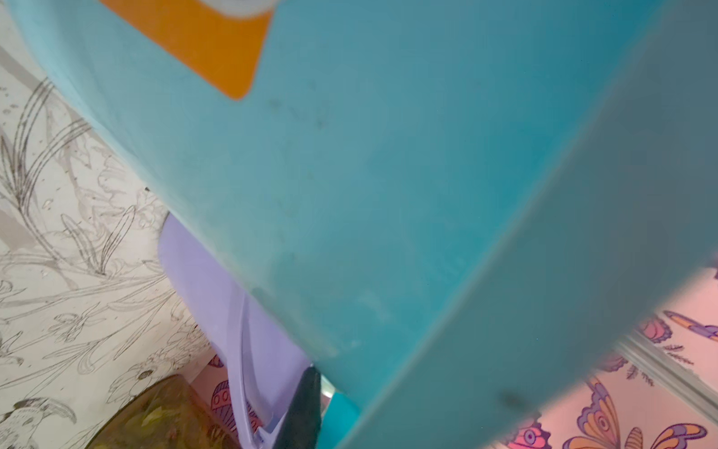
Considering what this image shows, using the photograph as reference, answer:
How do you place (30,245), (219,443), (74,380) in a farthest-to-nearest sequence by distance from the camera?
1. (219,443)
2. (74,380)
3. (30,245)

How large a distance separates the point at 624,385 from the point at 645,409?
0.141 ft

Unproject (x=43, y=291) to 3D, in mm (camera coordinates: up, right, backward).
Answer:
(-42, -212, -195)

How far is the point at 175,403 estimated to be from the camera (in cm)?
42.6

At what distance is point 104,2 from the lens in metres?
0.07

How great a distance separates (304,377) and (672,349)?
741 millimetres

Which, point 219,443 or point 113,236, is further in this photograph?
point 219,443

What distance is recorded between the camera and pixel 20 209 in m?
0.15

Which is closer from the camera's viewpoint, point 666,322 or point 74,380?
point 74,380

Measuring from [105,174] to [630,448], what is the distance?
2.665ft

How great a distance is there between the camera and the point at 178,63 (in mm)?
59

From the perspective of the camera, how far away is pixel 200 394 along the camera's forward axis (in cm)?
48.7

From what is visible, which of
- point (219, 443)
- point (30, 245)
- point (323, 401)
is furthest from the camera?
point (219, 443)

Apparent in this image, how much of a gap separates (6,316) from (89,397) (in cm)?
17.3

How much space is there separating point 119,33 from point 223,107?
3.5 centimetres

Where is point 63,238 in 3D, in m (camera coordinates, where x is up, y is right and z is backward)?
(-0.008, -0.188, -0.184)

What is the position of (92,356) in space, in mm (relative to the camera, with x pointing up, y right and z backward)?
(-115, -247, -274)

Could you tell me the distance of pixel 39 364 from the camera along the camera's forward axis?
0.755 feet

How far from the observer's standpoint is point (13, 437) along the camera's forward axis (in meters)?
0.25

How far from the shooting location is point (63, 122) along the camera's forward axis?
0.485ft

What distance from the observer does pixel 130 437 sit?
37.5 cm

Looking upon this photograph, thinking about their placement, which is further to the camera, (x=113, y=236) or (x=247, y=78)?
(x=113, y=236)

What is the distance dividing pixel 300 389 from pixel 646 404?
2.470 feet
